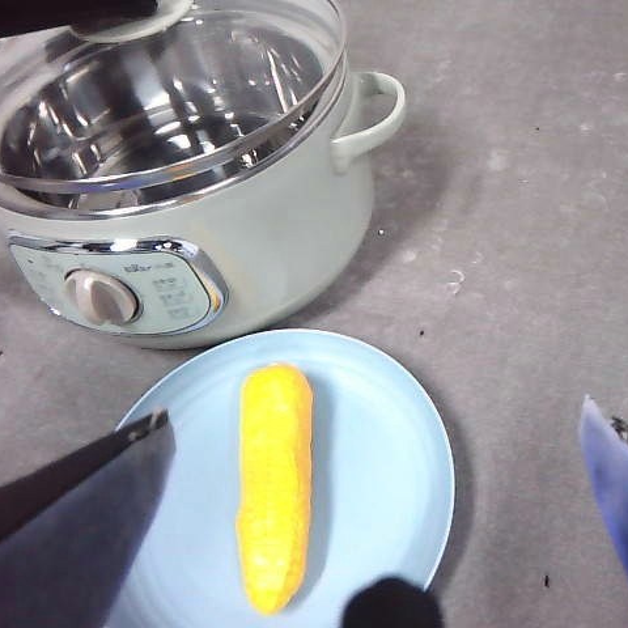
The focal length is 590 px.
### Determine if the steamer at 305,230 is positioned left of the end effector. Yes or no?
yes

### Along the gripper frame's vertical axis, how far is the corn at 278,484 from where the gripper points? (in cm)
down: 12.0 cm

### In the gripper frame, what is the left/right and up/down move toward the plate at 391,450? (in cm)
right: 0.6 cm and down: 12.5 cm

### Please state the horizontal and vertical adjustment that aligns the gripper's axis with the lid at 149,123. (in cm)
left: 17.9 cm and up: 4.3 cm

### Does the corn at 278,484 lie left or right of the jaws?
left

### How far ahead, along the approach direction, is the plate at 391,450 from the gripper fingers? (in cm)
17.3 cm

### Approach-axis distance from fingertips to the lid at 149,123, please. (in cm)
36.5 cm

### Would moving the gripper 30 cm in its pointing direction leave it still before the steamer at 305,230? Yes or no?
no

